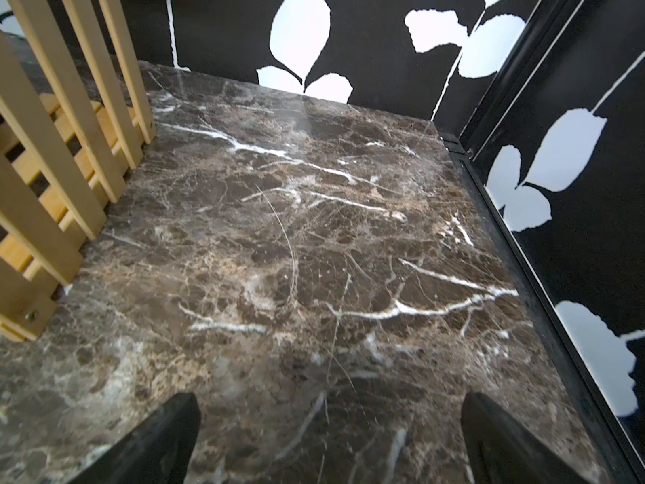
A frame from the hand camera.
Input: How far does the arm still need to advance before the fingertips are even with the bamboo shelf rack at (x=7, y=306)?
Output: Something like 0.046 m.
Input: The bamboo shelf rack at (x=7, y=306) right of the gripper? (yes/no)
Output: No.
